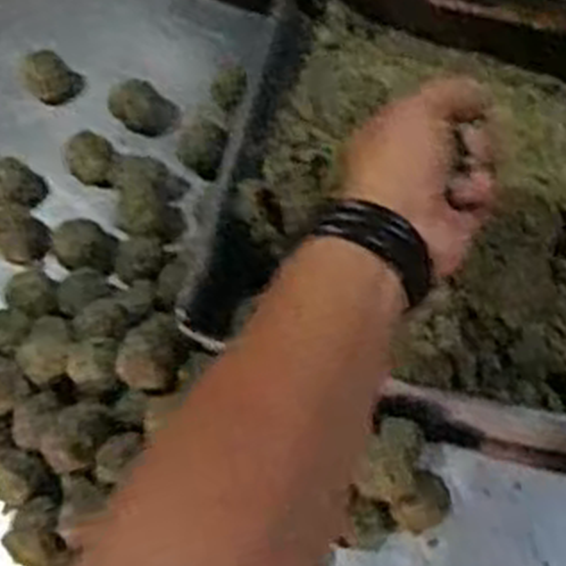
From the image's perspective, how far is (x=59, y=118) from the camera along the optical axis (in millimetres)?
692

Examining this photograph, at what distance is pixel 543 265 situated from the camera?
1.930ft

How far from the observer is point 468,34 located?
681 mm

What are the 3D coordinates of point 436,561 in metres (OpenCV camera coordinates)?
(0.081, 0.146, 0.568)

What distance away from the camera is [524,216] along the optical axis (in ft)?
1.997

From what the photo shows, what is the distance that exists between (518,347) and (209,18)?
0.334m

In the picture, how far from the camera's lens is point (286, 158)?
62.7cm

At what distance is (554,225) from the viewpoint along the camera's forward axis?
1.994 feet

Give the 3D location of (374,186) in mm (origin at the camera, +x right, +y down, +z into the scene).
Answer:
(40, -43, 465)

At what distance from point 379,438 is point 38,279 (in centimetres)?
22.2

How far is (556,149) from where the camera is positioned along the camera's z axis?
639 mm

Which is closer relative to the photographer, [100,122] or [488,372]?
[488,372]

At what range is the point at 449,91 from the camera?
47.8 centimetres

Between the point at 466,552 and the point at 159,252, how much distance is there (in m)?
0.240

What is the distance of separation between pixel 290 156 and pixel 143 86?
12.3cm

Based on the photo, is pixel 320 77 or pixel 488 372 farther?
pixel 320 77

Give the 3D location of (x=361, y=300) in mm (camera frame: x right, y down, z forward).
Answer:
(32, 7, 434)

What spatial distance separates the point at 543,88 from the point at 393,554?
30.4 centimetres

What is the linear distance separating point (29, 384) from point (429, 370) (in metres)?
0.208

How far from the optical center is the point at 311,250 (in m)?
0.434
